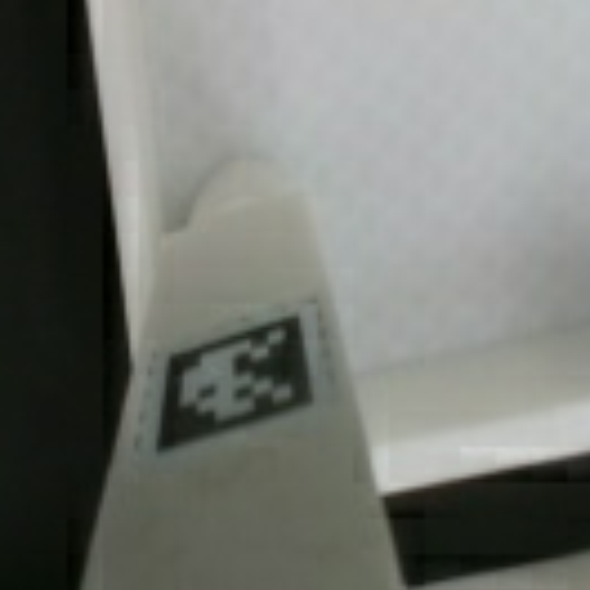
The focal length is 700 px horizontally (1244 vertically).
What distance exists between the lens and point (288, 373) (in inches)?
3.63

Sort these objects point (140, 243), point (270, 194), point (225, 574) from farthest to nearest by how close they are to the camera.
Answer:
point (270, 194) > point (140, 243) > point (225, 574)

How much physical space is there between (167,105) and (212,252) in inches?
1.62

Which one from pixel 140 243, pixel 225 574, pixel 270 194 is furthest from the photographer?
pixel 270 194

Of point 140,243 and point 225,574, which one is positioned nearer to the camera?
point 225,574

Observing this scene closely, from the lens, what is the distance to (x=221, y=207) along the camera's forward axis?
161 mm

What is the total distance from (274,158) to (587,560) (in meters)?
0.106

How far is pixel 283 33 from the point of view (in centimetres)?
16.7

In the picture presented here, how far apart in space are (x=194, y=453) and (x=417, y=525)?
0.121 m

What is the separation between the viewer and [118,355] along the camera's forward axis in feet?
0.585

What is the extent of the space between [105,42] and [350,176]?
63 millimetres

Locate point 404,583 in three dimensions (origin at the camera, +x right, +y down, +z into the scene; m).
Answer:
(0.030, 0.045, 0.194)

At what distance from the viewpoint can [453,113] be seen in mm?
173

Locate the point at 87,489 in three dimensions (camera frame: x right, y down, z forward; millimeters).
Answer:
(-55, 29, 184)

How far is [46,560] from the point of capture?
0.611 feet

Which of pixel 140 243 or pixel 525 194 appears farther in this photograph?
pixel 525 194

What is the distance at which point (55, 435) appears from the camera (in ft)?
0.593

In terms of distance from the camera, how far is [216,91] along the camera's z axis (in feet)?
0.552

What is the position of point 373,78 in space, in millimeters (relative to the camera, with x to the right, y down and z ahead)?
(18, -29, 170)

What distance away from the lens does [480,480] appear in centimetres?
19.0

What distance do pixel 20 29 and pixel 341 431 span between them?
118mm

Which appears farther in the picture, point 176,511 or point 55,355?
point 55,355
